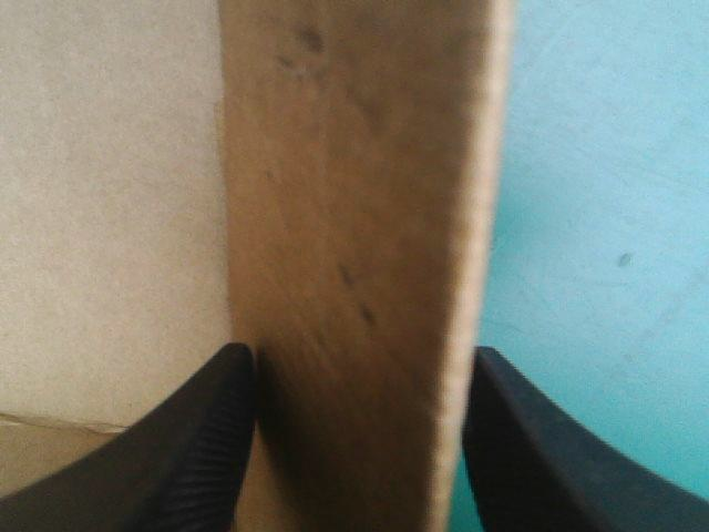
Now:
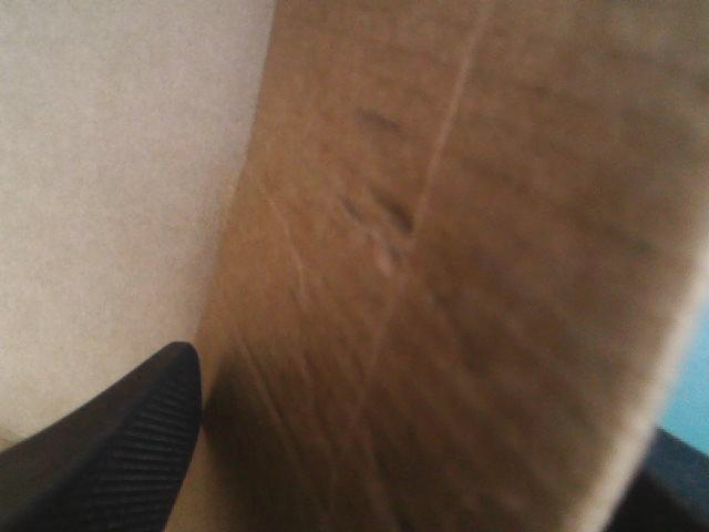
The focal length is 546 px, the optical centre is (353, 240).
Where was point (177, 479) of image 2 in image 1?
on the gripper
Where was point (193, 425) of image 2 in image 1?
on the gripper
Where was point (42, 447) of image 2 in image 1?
on the gripper
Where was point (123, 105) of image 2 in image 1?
out of view
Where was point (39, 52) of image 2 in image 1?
out of view
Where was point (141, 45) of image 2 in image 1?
out of view
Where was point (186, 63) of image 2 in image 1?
out of view
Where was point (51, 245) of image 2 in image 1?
out of view
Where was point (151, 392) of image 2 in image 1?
on the gripper
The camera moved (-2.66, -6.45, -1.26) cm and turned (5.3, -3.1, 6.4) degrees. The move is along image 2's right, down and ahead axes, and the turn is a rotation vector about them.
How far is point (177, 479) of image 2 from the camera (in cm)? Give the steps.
Same point in image 1: it moves with the camera, so can't triangulate
Estimated depth ≈ 10.9 cm
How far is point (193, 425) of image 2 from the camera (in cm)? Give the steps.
Same point in image 1: it moves with the camera, so can't triangulate
Estimated depth ≈ 11.6 cm
